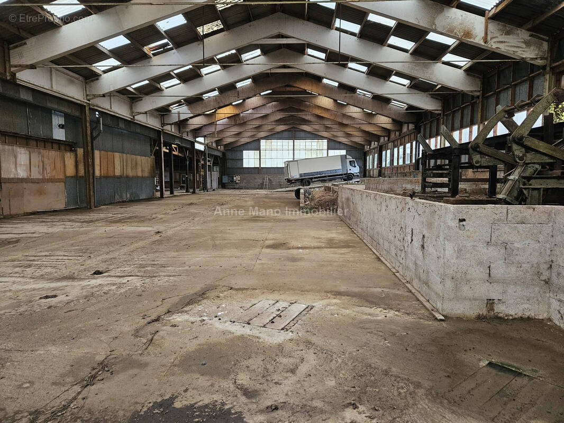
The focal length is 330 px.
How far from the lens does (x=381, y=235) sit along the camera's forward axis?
6.29 m

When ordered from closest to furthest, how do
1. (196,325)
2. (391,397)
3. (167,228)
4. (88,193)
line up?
(391,397), (196,325), (167,228), (88,193)

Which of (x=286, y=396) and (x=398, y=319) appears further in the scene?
(x=398, y=319)

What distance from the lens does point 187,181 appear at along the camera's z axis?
3059 cm

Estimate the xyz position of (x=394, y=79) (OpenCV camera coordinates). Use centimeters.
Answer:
(649, -762, 1917)

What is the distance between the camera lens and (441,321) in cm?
340

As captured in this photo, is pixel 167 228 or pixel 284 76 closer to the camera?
pixel 167 228

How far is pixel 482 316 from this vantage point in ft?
11.4

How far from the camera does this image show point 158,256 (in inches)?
245

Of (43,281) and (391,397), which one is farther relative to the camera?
(43,281)

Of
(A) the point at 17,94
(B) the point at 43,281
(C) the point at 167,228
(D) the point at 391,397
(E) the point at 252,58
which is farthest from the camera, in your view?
(E) the point at 252,58

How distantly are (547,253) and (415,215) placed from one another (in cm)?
139

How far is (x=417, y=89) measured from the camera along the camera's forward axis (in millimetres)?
19984

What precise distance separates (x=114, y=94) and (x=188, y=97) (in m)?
3.75

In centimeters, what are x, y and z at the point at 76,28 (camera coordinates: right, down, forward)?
(-683, -609, 1102)

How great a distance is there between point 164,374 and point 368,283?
3.04m

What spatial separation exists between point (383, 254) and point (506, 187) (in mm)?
2416

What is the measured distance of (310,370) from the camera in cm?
253

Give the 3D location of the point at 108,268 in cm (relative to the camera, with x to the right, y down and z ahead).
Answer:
(-282, 93, 541)

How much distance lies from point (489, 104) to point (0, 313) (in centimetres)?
1832

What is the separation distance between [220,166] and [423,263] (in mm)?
39747

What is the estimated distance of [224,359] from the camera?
8.75 feet

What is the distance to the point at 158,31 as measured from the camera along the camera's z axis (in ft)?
43.3
